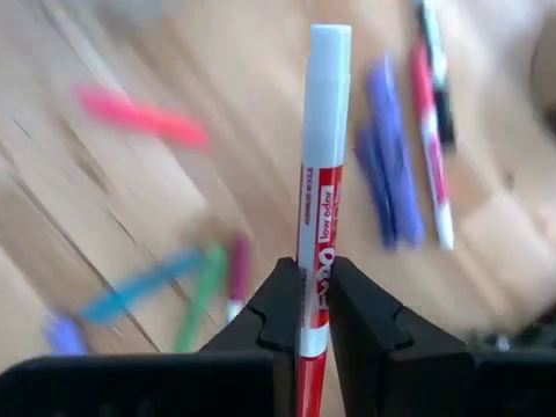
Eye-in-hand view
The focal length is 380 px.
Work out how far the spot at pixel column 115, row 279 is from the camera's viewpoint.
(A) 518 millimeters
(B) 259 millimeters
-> (B) 259 millimeters
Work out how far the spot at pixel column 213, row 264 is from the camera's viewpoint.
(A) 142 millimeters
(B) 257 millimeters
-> (B) 257 millimeters
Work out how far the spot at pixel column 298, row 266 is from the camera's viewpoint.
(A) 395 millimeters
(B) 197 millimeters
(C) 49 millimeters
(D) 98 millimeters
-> (D) 98 millimeters
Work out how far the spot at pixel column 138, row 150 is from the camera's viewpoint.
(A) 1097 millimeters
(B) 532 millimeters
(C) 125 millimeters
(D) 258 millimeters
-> (D) 258 millimeters
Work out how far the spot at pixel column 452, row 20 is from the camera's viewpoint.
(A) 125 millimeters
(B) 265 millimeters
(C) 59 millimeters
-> (B) 265 millimeters
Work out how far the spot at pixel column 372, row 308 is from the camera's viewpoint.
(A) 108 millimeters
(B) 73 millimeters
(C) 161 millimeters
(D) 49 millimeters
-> (B) 73 millimeters
